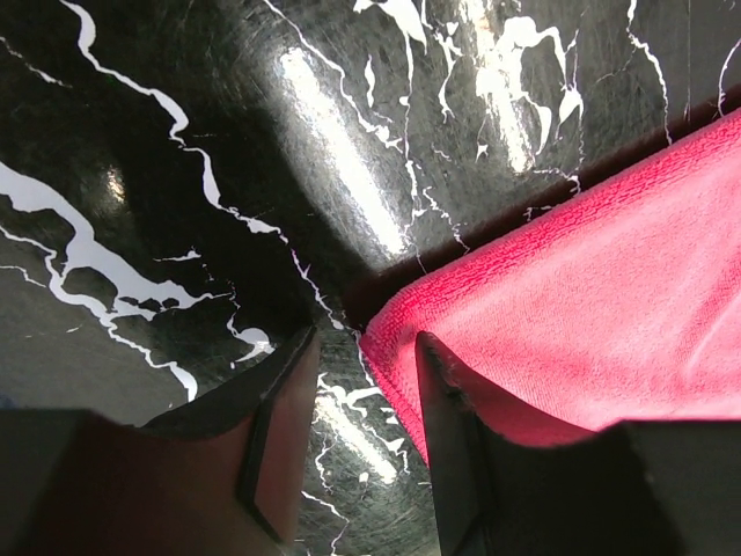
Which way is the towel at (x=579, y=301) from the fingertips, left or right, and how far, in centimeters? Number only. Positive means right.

+8.2

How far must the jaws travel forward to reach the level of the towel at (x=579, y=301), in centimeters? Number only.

2.6

